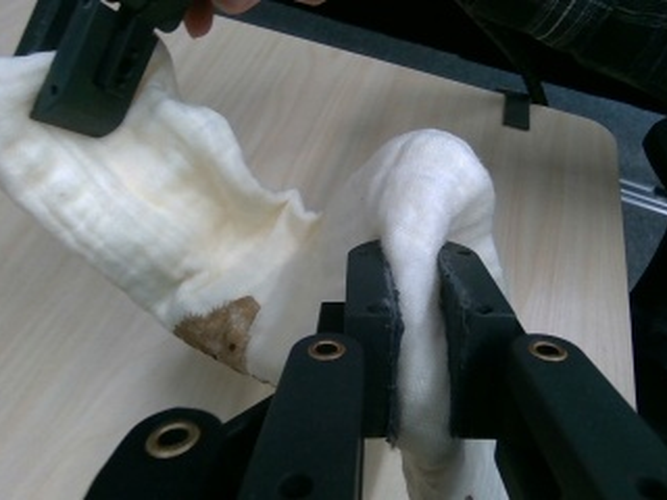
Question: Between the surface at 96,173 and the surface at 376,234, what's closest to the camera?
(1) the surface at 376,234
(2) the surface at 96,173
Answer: 1

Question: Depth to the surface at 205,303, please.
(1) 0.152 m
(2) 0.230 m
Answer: 1

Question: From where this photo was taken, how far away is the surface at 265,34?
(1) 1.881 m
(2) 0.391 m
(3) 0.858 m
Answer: 2

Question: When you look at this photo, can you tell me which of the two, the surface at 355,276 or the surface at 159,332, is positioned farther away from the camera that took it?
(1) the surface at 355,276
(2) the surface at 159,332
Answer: 2

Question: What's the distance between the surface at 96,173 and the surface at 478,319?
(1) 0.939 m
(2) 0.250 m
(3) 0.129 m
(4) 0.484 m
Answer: 3

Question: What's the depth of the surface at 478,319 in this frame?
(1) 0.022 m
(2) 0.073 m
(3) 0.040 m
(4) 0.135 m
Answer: 2

